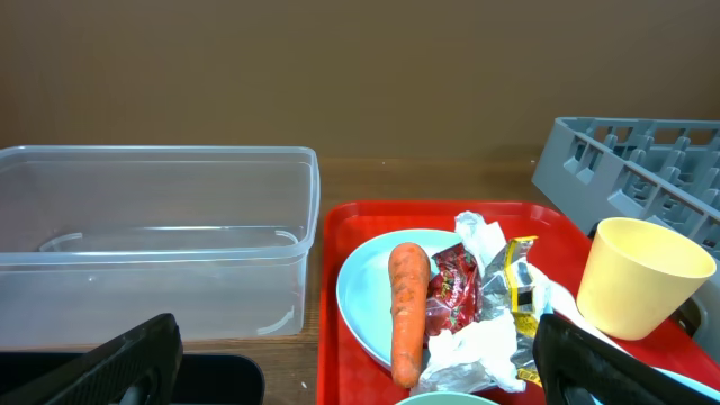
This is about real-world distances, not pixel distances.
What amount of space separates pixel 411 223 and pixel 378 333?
17.9cm

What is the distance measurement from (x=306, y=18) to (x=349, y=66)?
0.090m

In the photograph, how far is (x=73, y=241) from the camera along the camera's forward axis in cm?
39.5

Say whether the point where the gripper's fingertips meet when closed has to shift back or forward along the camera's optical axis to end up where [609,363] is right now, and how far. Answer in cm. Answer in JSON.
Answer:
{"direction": "back", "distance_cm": 2.7}

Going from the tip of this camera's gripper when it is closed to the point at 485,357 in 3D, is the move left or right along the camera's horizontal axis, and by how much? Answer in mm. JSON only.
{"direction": "right", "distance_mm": 82}

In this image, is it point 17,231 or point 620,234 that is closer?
point 620,234

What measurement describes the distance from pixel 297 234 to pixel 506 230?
0.829ft

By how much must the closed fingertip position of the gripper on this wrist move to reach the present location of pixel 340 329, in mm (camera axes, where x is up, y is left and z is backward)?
(-72, 16, -212)

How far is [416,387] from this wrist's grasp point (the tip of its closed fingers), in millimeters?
176

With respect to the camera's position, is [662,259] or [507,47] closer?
[662,259]

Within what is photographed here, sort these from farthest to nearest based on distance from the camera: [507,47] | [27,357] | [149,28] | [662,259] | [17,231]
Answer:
[507,47], [149,28], [17,231], [662,259], [27,357]

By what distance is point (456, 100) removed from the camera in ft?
1.935

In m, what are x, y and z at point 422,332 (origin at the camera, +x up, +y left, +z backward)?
(-0.094, -0.046, -0.267)

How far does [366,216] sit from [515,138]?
0.335 meters

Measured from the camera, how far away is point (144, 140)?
0.587 metres

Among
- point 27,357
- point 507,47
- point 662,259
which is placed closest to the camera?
point 27,357

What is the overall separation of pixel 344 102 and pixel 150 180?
1.010 feet

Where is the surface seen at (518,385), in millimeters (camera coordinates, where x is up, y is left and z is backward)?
(-110, -96, -220)

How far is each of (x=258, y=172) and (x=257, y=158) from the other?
0.055ft

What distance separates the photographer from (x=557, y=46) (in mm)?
561

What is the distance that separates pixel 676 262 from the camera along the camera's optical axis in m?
0.294

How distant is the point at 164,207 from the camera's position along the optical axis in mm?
408

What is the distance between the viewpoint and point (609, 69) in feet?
1.911

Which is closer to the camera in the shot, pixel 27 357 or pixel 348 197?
pixel 27 357

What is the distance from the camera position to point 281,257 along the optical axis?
0.240 m

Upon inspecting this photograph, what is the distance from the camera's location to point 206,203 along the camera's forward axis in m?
0.409

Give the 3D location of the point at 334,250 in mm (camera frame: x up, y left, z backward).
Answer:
(-50, 28, -398)
